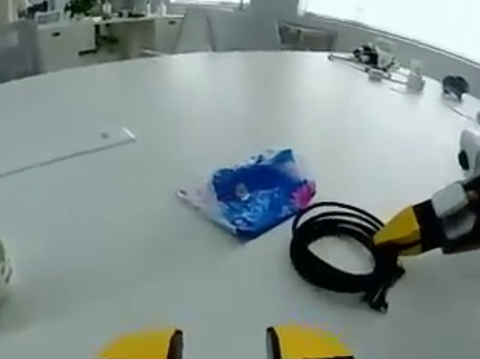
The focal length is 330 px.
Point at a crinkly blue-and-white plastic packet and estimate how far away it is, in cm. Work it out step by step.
Location: (250, 196)
Opposite edges: (234, 167), (268, 229)
Apparent span = √((268 - 234)² + (229 - 167)²) = 71 px
Actual span ≈ 7.4 cm
Depth = focal length · actual span / apparent span = 330 · 7.4 / 71 = 34.4 cm
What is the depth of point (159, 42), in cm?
308.3
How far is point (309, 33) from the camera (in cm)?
209.7
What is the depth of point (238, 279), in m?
0.262
